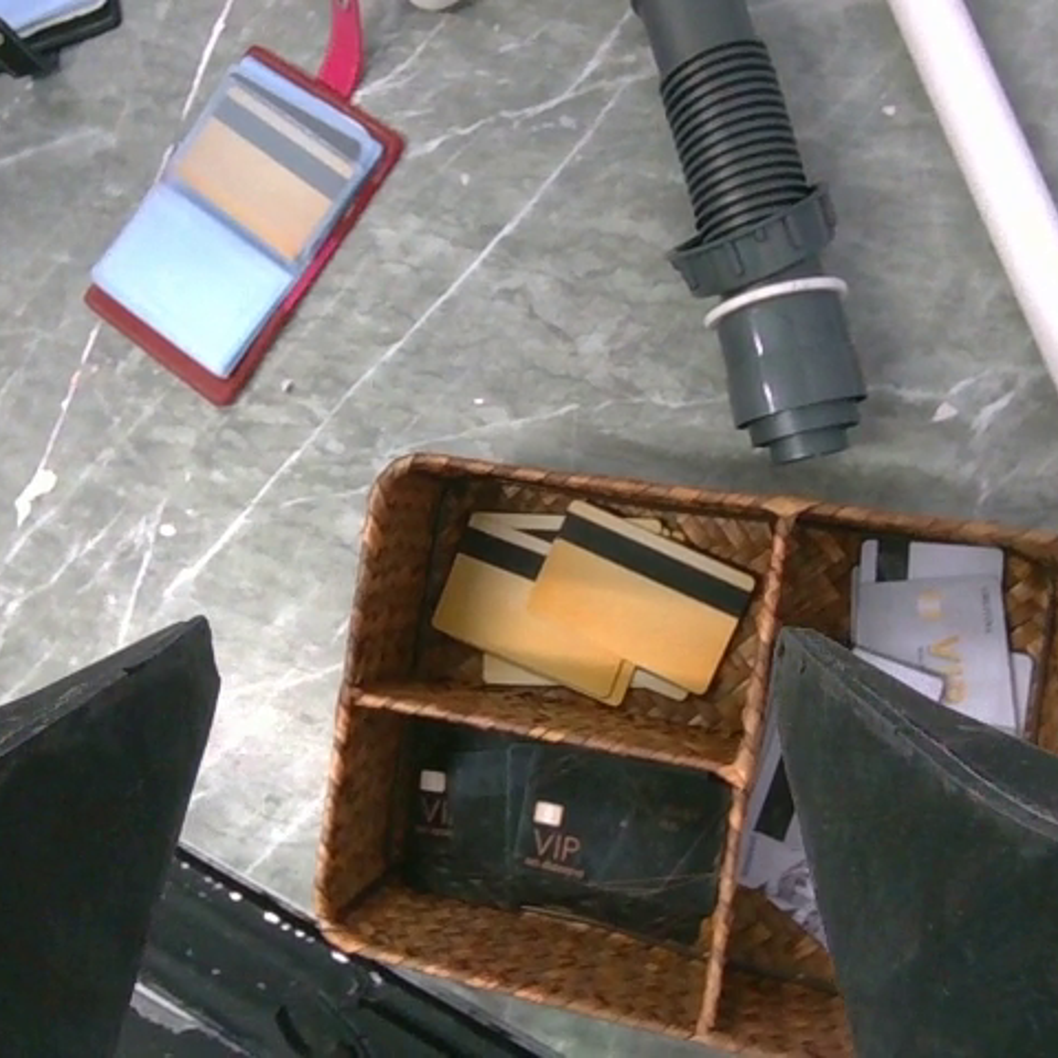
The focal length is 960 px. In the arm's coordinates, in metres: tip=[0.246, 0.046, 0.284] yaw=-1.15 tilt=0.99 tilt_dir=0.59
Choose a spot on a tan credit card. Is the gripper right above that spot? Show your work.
Tan credit card: pixel (649, 596)
Where the gripper would land: (673, 628)
Gap right in the image ≈ -0.010 m
Gap up in the image ≈ 0.014 m
Image right, in the arm's axes = (cos(yaw), sin(yaw)) = (cos(-1.15), sin(-1.15)) = (0.408, -0.913)
Image up, in the arm's axes = (-sin(yaw), cos(yaw)) = (0.913, 0.408)
Move = gap right × image right + gap up × image up = -0.010 × (0.408, -0.913) + 0.014 × (0.913, 0.408) = (0.009, 0.015) m
New position = tip + move = (0.246, 0.046) + (0.009, 0.015) = (0.255, 0.061) m
Length of the move = √(0.009² + 0.015²) = 0.017 m
Lined up (within 0.02 m)? 0.017 < 0.02, so yes
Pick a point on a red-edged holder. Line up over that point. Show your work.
Red-edged holder: pixel (331, 87)
Where the gripper would land: (673, 628)
Gap right in the image ≈ -0.165 m
Gap up in the image ≈ 0.267 m
Image right, in the arm's axes = (cos(yaw), sin(yaw)) = (cos(-1.15), sin(-1.15)) = (0.408, -0.913)
Image up, in the arm's axes = (-sin(yaw), cos(yaw)) = (0.913, 0.408)
Move = gap right × image right + gap up × image up = -0.165 × (0.408, -0.913) + 0.267 × (0.913, 0.408) = (0.176, 0.260) m
New position = tip + move = (0.246, 0.046) + (0.176, 0.260) = (0.422, 0.306) m
Length of the move = √(0.176² + 0.260²) = 0.314 m
Lined up to begin with (within 0.02 m)? 0.314 ≥ 0.02, so no
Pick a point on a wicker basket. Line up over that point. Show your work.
Wicker basket: pixel (635, 986)
Where the gripper would land: (673, 628)
Gap right in the image ≈ -0.011 m
Gap up in the image ≈ -0.135 m
Image right, in the arm's axes = (cos(yaw), sin(yaw)) = (cos(-1.15), sin(-1.15)) = (0.408, -0.913)
Image up, in the arm's axes = (-sin(yaw), cos(yaw)) = (0.913, 0.408)
Move = gap right × image right + gap up × image up = -0.011 × (0.408, -0.913) + (-0.135) × (0.913, 0.408) = (-0.128, -0.045) m
New position = tip + move = (0.246, 0.046) + (-0.128, -0.045) = (0.118, 0.001) m
Length of the move = √((-0.128)² + (-0.045)²) = 0.136 m
Lined up to begin with (within 0.02 m)? 0.136 ≥ 0.02, so no
